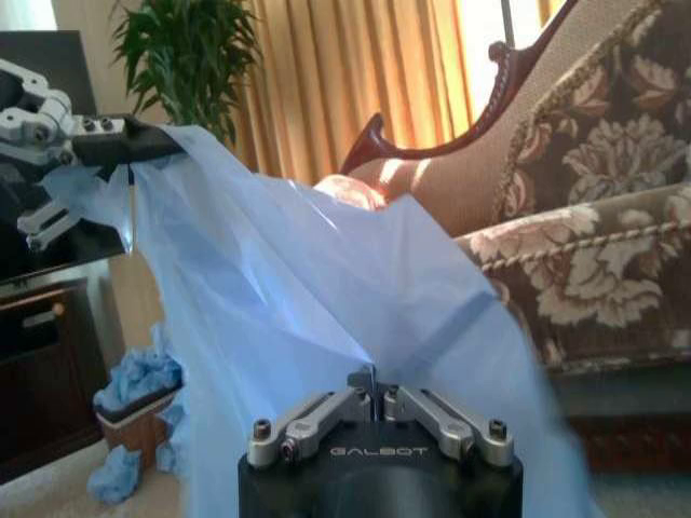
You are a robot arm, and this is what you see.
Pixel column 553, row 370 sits 64 centimetres from the camera.
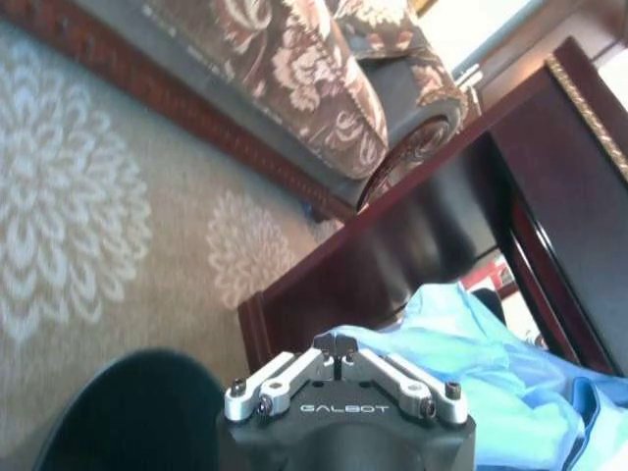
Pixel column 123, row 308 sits 59 centimetres from the camera.
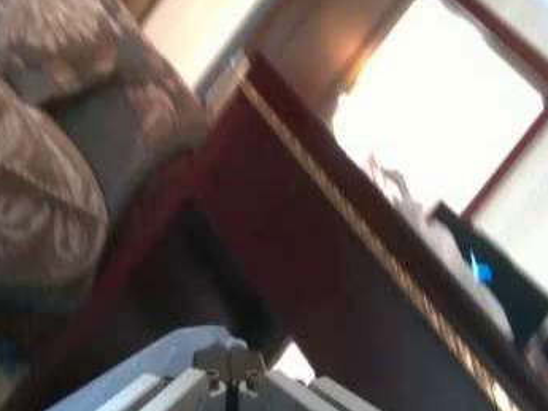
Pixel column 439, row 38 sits 317 centimetres from the camera.
